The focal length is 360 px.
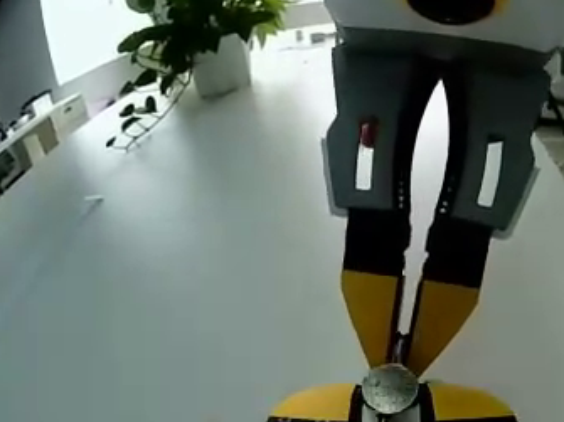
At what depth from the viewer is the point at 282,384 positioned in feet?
0.605

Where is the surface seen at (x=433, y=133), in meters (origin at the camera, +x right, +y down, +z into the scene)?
(0.174, -0.094, 0.384)

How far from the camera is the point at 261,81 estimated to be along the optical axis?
78.3 centimetres

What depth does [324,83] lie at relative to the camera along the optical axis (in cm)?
65.9

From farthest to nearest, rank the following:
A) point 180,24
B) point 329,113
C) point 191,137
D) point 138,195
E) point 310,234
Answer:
point 180,24 → point 191,137 → point 329,113 → point 138,195 → point 310,234

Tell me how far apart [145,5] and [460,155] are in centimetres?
77.8

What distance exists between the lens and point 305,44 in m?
1.159

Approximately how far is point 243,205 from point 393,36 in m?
0.263

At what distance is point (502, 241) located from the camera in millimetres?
222

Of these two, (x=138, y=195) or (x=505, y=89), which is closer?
(x=505, y=89)

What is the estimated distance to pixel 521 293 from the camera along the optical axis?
182mm

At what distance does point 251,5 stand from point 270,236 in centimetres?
59.2

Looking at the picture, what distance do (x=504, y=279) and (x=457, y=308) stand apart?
0.389 feet

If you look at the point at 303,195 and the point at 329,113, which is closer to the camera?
the point at 303,195

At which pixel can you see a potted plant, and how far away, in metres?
[207, 4], 0.633 metres

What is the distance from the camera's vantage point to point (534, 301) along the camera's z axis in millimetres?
174

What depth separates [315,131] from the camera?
0.457 meters

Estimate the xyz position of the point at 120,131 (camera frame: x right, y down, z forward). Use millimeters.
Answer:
(-389, -181, 763)
